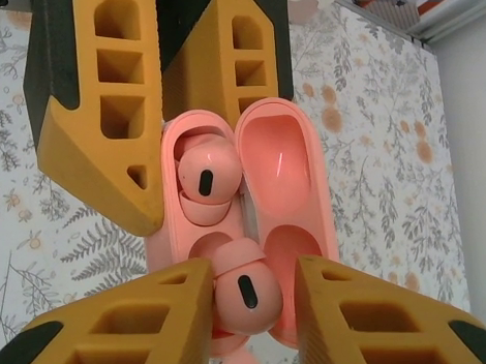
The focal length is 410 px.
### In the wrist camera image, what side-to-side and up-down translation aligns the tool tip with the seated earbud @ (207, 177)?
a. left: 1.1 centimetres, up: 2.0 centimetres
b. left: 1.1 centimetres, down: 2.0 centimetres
a

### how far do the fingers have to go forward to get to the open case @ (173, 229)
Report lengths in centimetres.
0.8 centimetres.

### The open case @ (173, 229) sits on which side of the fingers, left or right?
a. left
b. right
a

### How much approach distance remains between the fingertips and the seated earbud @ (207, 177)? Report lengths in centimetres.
1.1 centimetres.

